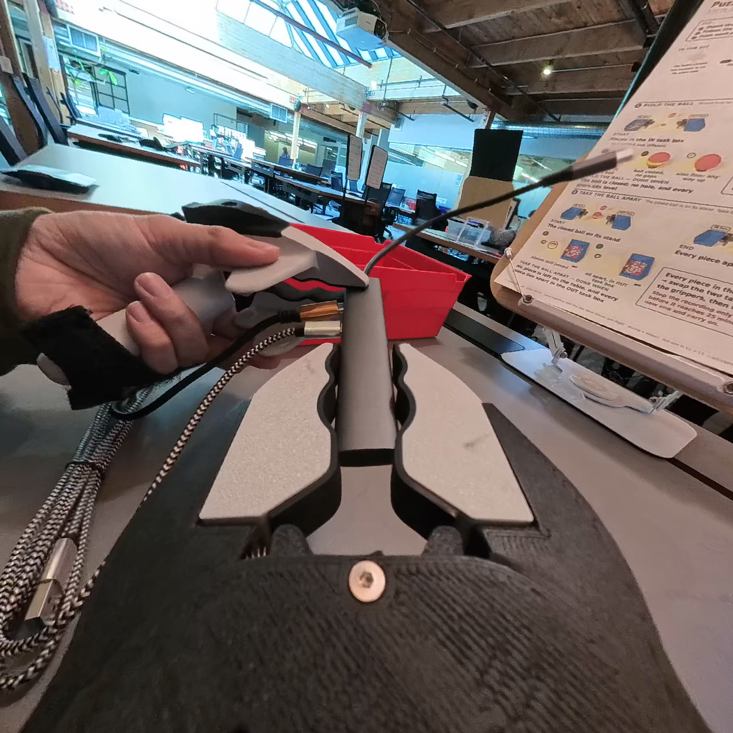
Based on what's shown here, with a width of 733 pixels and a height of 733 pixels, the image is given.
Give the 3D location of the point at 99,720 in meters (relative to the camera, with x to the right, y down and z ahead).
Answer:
(-0.032, 0.043, 0.037)

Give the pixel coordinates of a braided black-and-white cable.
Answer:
(202,410)

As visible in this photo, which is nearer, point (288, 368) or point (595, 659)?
point (595, 659)

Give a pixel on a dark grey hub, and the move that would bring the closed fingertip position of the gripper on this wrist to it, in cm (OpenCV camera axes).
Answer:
[365, 376], offset (-0.1, 1.2, -2.9)

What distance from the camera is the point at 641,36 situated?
12.743ft

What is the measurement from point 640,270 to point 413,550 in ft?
1.205

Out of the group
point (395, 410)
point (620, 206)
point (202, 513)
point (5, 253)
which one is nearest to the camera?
point (202, 513)

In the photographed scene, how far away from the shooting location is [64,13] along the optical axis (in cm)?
424.9

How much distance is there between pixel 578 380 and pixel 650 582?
30.0 centimetres

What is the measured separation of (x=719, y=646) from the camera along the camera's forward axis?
175mm

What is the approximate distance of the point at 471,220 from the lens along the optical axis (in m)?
1.956

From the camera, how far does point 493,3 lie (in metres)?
4.041

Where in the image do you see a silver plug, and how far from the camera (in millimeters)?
[322, 329], 149 millimeters

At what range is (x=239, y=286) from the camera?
14.8 cm

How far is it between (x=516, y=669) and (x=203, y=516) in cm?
5.9

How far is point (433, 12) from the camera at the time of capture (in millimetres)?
4665

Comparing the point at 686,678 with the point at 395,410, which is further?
the point at 686,678

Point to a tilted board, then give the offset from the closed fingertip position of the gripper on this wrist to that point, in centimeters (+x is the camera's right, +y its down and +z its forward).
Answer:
(634,222), offset (29.9, -15.3, 19.8)

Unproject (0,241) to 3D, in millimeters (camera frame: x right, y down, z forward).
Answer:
(-169, -58, 142)

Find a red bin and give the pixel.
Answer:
(408,289)

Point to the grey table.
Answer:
[594, 496]

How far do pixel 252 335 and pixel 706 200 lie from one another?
45.9cm

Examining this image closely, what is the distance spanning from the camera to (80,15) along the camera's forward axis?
4310 millimetres
